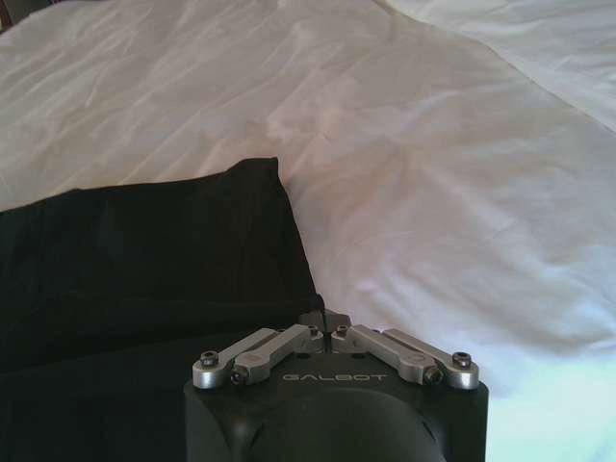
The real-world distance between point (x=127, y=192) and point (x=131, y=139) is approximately 16 cm.
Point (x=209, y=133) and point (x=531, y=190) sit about 39 cm from each other.
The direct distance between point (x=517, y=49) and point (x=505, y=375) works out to 47 cm.
